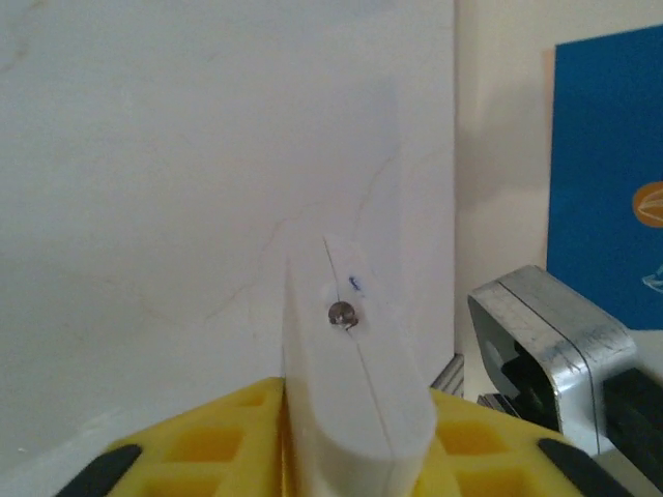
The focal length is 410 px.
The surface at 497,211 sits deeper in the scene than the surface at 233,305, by 40.6 cm.
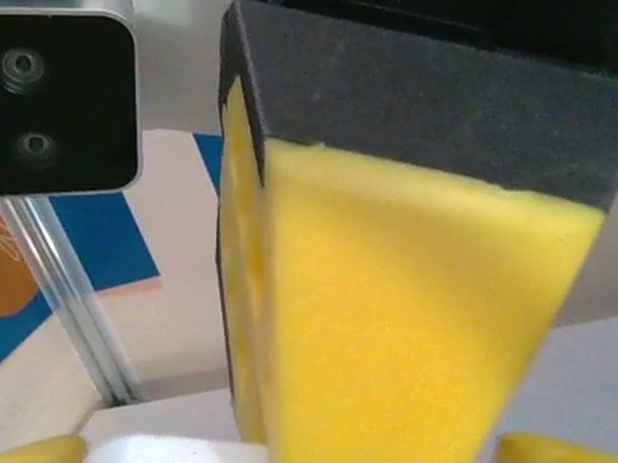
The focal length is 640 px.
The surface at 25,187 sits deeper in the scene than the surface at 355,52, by 5.1 cm.
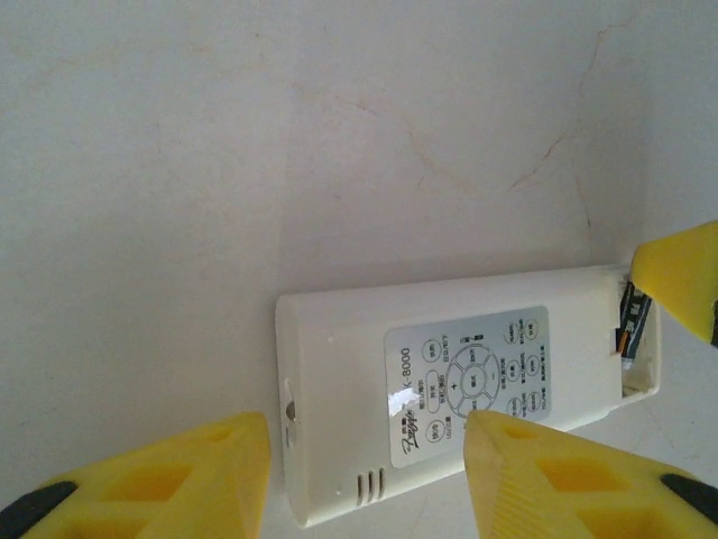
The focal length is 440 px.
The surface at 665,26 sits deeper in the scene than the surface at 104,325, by 10.7 cm.
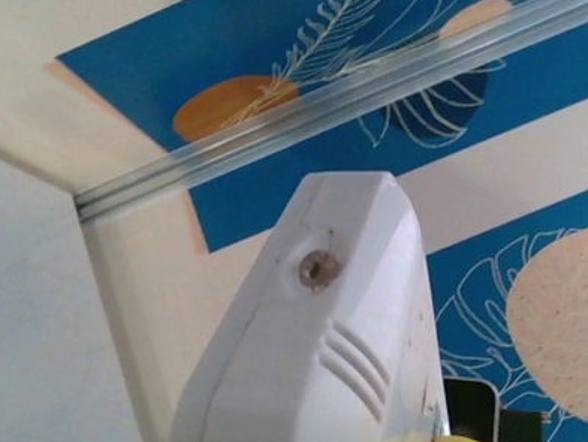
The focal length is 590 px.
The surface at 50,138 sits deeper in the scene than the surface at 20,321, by 11.7 cm.
